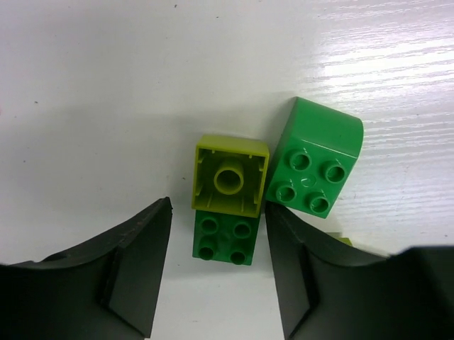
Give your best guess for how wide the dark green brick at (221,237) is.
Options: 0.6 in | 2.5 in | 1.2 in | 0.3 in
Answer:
1.2 in
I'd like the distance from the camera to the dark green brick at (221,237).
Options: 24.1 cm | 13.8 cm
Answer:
13.8 cm
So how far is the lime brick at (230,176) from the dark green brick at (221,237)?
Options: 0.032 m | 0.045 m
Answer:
0.032 m
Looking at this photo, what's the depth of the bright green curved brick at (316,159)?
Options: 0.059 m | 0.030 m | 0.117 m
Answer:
0.117 m
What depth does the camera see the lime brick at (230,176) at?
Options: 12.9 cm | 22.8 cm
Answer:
12.9 cm
